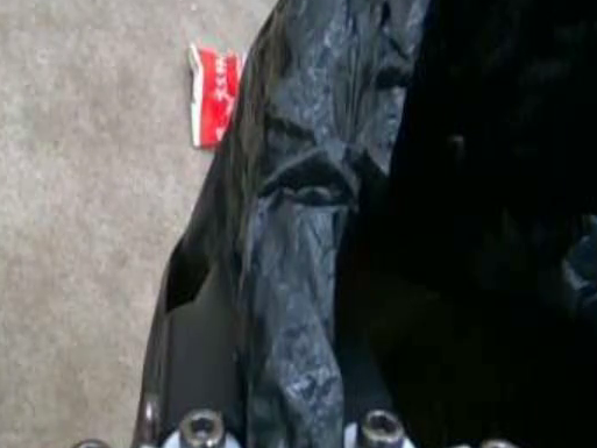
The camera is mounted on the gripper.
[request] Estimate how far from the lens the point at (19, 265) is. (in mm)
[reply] I'd estimate 500 mm.
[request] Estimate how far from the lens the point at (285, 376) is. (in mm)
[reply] I'd estimate 92 mm.
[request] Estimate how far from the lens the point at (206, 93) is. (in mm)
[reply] I'd estimate 797 mm.
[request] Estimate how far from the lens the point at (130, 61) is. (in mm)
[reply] I'd estimate 766 mm.
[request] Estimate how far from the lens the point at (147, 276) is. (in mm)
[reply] I'd estimate 595 mm.
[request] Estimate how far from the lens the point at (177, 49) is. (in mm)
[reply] I'd estimate 851 mm.
